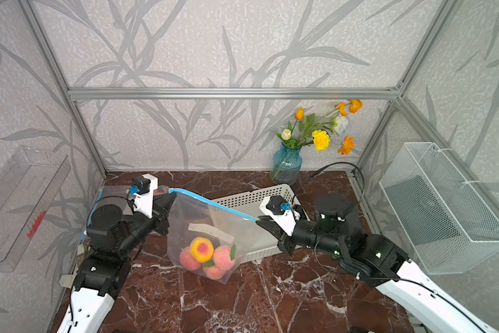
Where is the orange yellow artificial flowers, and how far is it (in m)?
(315, 131), 0.950 m
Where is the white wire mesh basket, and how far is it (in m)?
(459, 235), 0.610 m
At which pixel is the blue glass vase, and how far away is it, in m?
(287, 162), 1.109 m
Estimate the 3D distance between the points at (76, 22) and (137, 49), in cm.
18.2
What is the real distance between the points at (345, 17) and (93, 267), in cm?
96.1
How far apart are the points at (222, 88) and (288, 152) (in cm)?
37.4
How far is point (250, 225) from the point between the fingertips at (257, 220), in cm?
2.1
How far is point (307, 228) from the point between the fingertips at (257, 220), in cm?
13.4
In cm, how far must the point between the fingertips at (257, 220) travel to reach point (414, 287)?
32.3
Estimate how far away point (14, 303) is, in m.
0.746
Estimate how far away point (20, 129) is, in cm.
76.7
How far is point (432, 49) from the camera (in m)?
0.830
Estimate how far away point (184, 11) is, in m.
0.788
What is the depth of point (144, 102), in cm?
101.1
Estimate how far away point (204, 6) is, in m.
0.778
